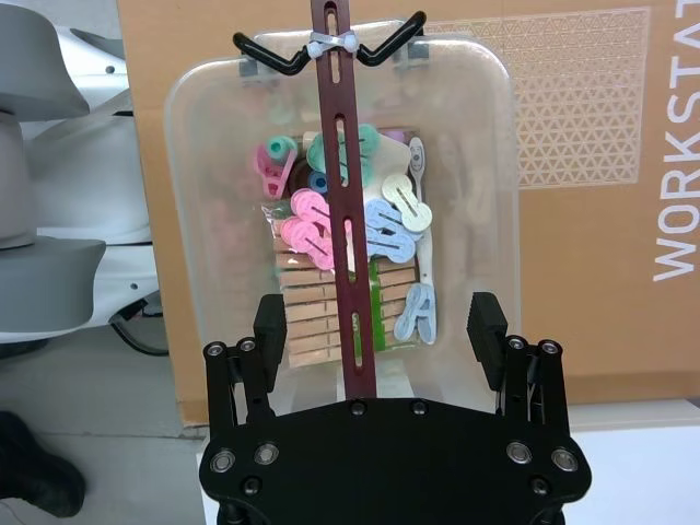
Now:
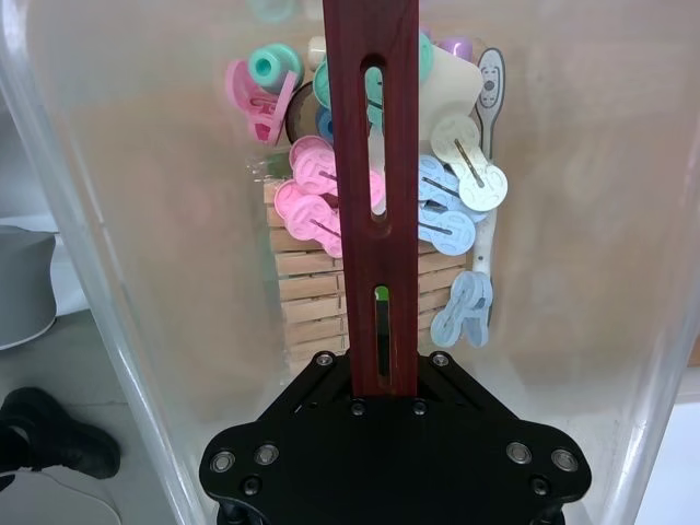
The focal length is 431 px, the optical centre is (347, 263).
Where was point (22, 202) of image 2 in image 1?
[68, 216]
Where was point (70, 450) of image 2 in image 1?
[34, 481]
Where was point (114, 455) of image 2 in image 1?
[78, 492]
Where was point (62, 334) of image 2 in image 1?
[49, 357]
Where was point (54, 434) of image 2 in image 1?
[20, 463]
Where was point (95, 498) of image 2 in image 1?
out of view
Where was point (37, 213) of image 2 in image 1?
[80, 227]
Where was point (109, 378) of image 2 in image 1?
[89, 407]
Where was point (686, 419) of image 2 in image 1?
[641, 442]
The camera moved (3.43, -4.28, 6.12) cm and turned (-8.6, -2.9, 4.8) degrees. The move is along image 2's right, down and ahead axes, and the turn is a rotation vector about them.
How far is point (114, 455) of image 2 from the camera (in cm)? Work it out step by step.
In image 1: (78, 492)
Lens distortion: small
Corrected for the turn = (78, 492) rotated by (8.6, 2.9, -4.8) degrees = (139, 428)
Parallax in y = 428 - 455 = -27 px
Pixels from centre = 428 - 263 = 165 px
Depth = (focal length · move down - pixels from centre · move ahead) / parallax = (431 · (-4.28) - 165 · 6.12) / (-27) = (-1844.68 - 1009.8) / (-27) = -2854.48 / (-27) = 105.7 cm
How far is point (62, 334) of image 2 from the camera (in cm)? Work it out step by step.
In image 1: (49, 357)
Lens distortion: small
Corrected for the turn = (49, 357) rotated by (8.6, 2.9, -4.8) degrees = (93, 311)
Parallax in x = 93 - 62 = 31 px
Pixels from centre = 93 - 347 = -254 px
Depth = (focal length · move right - pixels from centre · move ahead) / parallax = (431 · 3.43 - (-254) · 6.12) / 31 = (1478.33 - (-1554.48)) / 31 = 3032.81 / 31 = 97.8 cm
